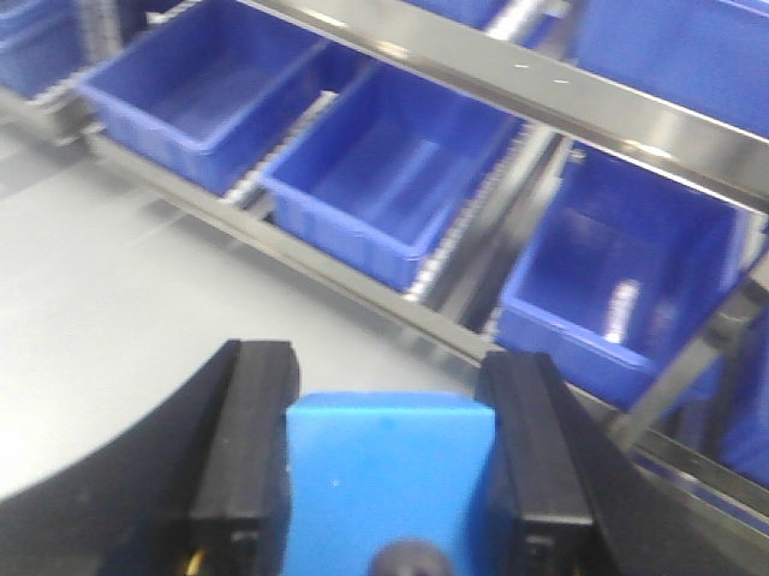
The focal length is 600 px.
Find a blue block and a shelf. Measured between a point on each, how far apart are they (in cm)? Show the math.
Blue block: pixel (391, 481), depth ≈ 10.0 cm
Shelf: pixel (541, 84), depth ≈ 78.3 cm
Offset across the image ≈ 34.3 cm
Depth offset = 78.3 - 10.0 = 68.3 cm
Distance = √(offset across the image² + depth offset²) = √(34.3² + 68.3²) = 76.4 cm
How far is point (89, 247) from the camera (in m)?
1.346
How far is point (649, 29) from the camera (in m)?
0.673
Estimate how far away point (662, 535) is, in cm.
7.2
